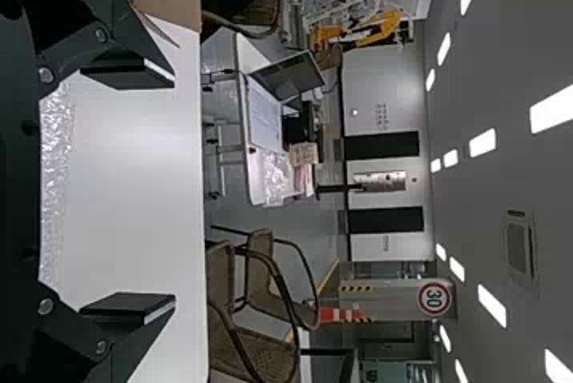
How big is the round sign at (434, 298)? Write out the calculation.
Actual size: about 45.2 cm
Endpoints: (418, 298), (452, 298)
Size in pixels = 452 - 418 = 34 px
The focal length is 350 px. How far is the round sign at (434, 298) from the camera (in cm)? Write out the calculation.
Distance = focal length * actual size / size in pixels = 350 * 45.2 / 34 = 465.3 cm
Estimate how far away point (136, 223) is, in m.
0.486
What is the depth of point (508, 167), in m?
4.077
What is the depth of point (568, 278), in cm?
293.7
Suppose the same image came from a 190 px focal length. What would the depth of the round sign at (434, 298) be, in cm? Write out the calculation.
Distance = focal length * actual size / size in pixels = 190 * 45.2 / 34 = 252.6 cm
